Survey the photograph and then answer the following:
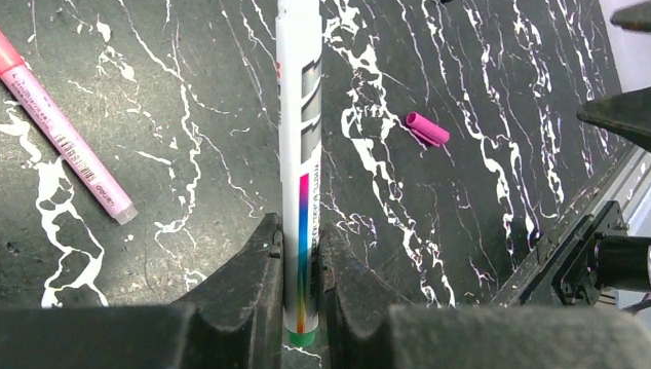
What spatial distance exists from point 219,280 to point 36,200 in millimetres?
143

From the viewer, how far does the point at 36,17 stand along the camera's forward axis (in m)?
0.19

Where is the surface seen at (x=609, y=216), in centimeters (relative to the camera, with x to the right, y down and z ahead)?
(35.6, 4.0, 56.8)

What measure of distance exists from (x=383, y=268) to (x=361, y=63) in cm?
14.9

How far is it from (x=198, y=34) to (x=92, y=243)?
12.3 cm

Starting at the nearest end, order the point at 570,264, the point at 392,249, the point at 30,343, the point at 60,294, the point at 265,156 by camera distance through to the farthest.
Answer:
the point at 30,343 < the point at 60,294 < the point at 265,156 < the point at 392,249 < the point at 570,264

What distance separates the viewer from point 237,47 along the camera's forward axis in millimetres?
256

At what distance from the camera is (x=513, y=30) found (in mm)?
468

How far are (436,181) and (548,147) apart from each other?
0.21m

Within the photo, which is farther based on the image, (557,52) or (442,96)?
(557,52)

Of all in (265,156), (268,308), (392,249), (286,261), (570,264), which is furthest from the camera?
(570,264)

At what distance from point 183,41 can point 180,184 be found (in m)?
0.08

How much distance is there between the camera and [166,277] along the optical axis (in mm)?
224

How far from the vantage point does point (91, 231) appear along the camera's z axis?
0.20 meters

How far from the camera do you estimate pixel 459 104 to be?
39.5 centimetres

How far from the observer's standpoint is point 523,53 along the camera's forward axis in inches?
18.70

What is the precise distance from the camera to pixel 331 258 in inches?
4.11

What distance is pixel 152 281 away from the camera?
8.62 inches

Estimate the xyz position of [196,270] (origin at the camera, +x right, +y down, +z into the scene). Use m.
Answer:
(-0.068, 0.046, 0.234)

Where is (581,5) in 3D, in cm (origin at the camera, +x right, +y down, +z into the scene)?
(33.8, -23.6, 58.7)

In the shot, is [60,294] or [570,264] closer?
[60,294]

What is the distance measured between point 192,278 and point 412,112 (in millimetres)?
207
